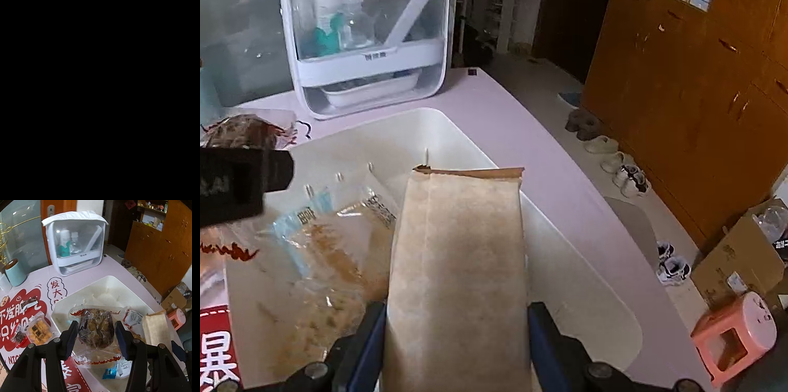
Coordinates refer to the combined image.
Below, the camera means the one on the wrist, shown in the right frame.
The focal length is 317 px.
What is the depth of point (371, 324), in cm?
10.2
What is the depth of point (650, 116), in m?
1.45
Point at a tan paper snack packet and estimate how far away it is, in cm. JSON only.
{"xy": [462, 294], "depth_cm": 11.6}
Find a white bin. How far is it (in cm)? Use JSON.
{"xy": [585, 284], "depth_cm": 21.9}
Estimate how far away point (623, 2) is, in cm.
130.9
